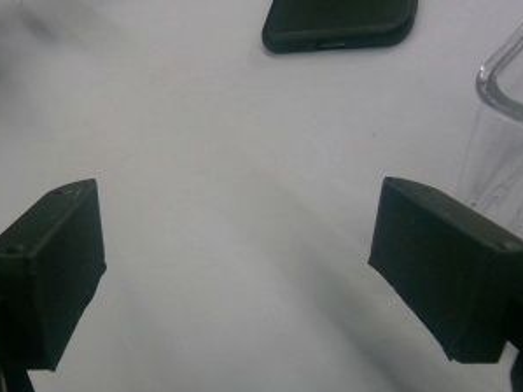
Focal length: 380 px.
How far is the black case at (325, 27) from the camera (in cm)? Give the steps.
Real size ≈ 7.6 cm
Edges: (263, 27), (411, 27)
Size in pixels = 411 - 263 = 148 px
Depth = focal length × real size / size in pixels = 380 × 7.6 / 148 = 19.5 cm
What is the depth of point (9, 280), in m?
0.07
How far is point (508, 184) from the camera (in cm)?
13.6
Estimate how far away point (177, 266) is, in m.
0.17
